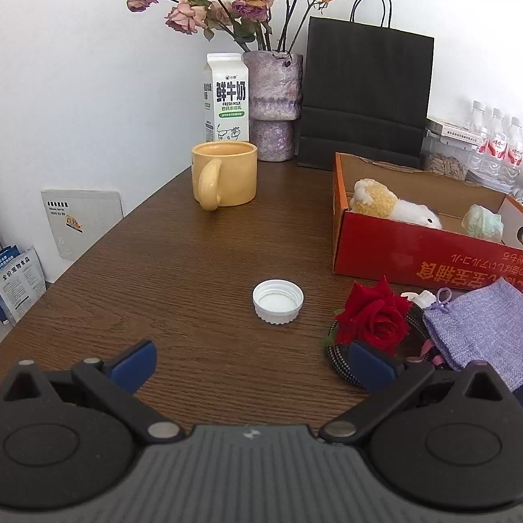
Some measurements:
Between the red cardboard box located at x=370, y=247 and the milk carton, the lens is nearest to the red cardboard box.
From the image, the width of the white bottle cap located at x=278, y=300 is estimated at 40 millimeters.
